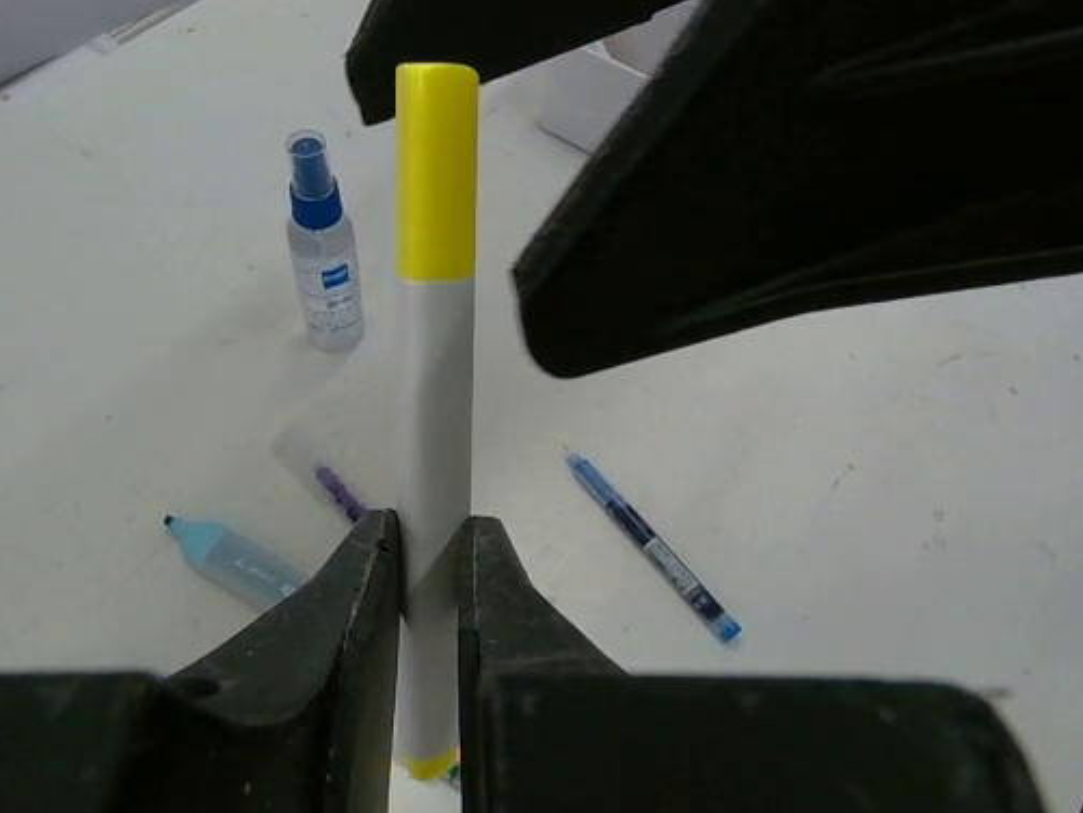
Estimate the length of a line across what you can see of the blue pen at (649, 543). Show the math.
Physical size ≈ 11.8 cm
Endpoints: (568, 451), (733, 637)
Apparent size = √((733 - 568)² + (637 - 451)²) = 249 px
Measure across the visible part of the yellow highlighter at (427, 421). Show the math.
Physical size ≈ 1.1 cm
Endpoints: (398, 421), (470, 421)
Apparent size = 470 - 398 = 72 px
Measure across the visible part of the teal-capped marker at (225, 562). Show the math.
Physical size ≈ 2.5 cm
Endpoints: (211, 583), (243, 536)
Apparent size = √((243 - 211)² + (583 - 536)²) = 57 px
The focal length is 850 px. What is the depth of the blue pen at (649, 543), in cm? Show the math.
Depth = focal length · physical size / apparent size = 850 · 11.8 / 249 = 40.3 cm
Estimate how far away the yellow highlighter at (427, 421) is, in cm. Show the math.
Depth = focal length · physical size / apparent size = 850 · 1.1 / 72 = 13.0 cm
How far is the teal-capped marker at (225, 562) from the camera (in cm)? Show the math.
Depth = focal length · physical size / apparent size = 850 · 2.5 / 57 = 37.3 cm
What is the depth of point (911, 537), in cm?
42.1
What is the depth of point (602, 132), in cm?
52.6
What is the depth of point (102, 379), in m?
0.447
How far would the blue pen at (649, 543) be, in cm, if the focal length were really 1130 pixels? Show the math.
Depth = focal length · physical size / apparent size = 1130 · 11.8 / 249 = 53.6 cm
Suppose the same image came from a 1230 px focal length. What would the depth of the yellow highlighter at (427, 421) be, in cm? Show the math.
Depth = focal length · physical size / apparent size = 1230 · 1.1 / 72 = 18.8 cm
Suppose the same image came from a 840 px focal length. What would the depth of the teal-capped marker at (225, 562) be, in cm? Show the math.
Depth = focal length · physical size / apparent size = 840 · 2.5 / 57 = 36.8 cm
